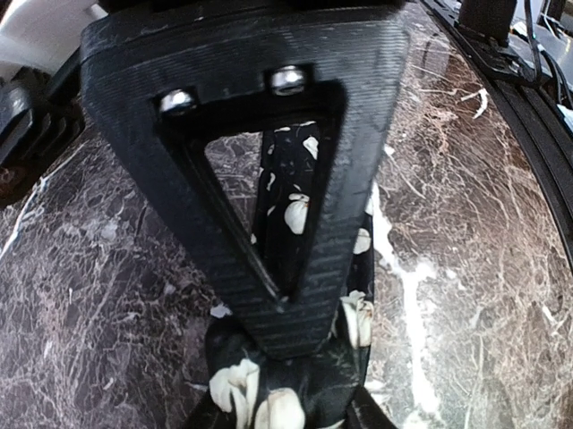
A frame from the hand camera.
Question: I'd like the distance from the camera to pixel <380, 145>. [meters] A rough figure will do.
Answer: 0.05

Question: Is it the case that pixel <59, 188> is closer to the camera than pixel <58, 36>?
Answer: No.

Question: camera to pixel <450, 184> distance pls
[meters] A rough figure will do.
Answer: 0.15

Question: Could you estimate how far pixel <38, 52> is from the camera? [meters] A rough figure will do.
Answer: 0.06

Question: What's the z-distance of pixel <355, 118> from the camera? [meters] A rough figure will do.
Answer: 0.05

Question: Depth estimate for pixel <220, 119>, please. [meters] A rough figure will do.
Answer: 0.06

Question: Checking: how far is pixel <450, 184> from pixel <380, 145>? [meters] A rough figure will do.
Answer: 0.12

